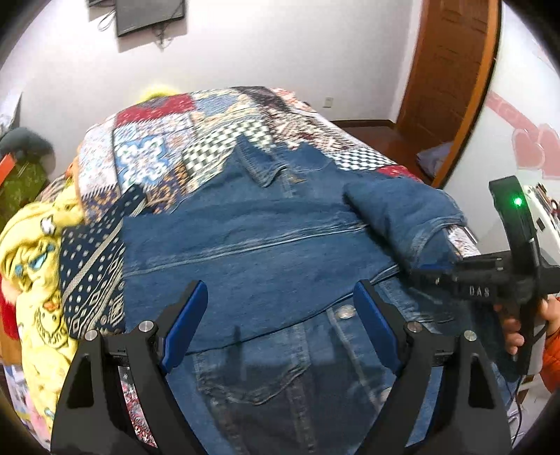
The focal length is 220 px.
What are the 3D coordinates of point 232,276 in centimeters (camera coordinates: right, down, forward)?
(-5.1, 5.4, 21.9)

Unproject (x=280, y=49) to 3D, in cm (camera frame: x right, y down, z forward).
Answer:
(0.3, -113.3, 103.4)

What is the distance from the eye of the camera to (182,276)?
0.21m

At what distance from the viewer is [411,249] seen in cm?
21.8

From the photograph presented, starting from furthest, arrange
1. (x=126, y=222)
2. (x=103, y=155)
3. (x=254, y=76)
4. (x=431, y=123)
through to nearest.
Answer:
(x=431, y=123) → (x=254, y=76) → (x=103, y=155) → (x=126, y=222)

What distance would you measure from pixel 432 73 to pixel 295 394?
221.1 centimetres

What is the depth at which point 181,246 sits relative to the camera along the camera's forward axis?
0.23 meters

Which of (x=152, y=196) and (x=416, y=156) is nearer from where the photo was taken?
(x=152, y=196)

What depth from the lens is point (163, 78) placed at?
883mm

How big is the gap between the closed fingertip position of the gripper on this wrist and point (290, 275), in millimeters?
98

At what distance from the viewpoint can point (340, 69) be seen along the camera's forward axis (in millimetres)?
1293

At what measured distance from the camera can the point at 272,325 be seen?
19.1cm

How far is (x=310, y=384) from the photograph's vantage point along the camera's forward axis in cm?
14.3

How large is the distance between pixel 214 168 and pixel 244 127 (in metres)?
0.13

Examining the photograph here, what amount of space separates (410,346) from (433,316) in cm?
17.9

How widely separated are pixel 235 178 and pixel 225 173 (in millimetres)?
18

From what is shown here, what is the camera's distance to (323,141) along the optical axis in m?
0.51

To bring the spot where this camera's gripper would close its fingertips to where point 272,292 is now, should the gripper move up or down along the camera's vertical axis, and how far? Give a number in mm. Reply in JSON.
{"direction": "down", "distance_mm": 33}

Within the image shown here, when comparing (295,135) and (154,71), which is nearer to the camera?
(295,135)

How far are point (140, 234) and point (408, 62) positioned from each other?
234.3 centimetres

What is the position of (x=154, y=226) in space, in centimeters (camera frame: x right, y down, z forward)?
(-16.5, 0.1, 24.6)

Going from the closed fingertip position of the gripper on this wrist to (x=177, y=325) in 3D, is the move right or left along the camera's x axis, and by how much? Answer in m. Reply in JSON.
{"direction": "left", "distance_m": 0.041}

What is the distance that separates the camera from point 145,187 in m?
0.38

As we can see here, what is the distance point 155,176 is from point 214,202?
0.24 metres

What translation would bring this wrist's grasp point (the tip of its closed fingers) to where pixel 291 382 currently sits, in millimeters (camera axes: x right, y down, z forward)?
(10, 97, 16)

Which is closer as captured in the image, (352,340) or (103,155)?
(352,340)

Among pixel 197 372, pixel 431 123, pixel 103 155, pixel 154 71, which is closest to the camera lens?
pixel 197 372
